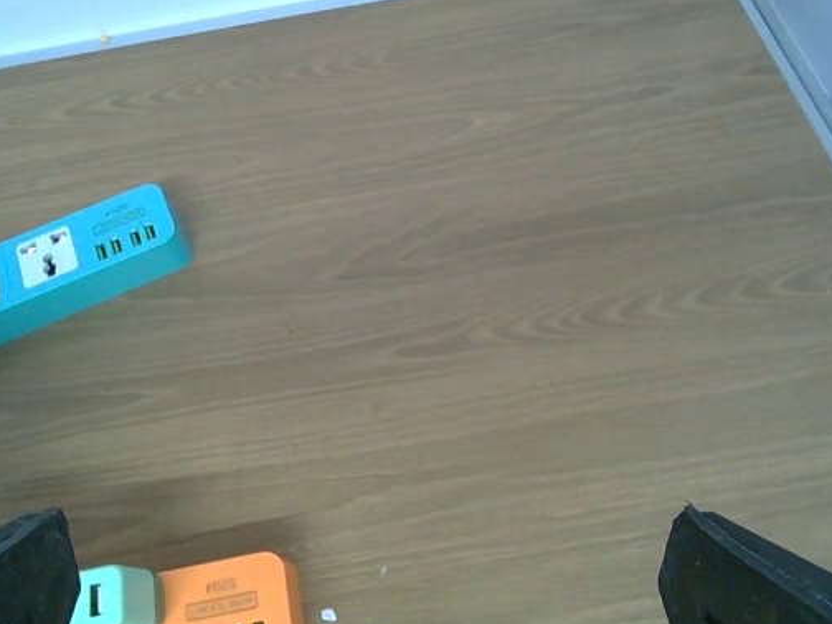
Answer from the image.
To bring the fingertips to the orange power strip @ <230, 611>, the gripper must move 6 centimeters to the left, 17 centimeters down and 14 centimeters forward.
